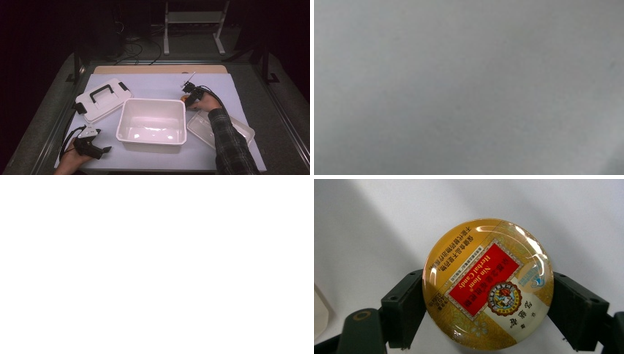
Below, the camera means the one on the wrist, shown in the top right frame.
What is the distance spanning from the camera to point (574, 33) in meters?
0.135

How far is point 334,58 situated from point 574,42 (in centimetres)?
7.6

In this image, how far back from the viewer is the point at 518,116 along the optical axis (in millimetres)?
116

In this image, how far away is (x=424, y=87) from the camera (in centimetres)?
11.7

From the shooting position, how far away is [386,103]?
0.369 ft

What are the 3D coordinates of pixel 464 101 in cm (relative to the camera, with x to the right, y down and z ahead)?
(-0.2, 0.4, 11.6)

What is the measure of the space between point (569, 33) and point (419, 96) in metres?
0.054

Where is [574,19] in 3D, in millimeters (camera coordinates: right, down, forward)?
(34, -22, 138)

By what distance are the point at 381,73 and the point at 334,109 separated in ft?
0.059

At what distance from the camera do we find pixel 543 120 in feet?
0.384

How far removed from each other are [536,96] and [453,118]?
0.026 metres

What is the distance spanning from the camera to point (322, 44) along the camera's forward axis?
0.394 ft

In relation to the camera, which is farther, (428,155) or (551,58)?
(551,58)

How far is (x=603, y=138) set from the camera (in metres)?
0.117

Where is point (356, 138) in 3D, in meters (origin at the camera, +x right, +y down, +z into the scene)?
(-0.032, 0.014, 0.106)

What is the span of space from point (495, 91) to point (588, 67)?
0.031 m

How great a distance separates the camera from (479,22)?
132mm

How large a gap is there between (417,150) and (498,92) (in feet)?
0.100

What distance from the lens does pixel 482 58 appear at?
12.5cm

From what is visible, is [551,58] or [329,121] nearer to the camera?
[329,121]
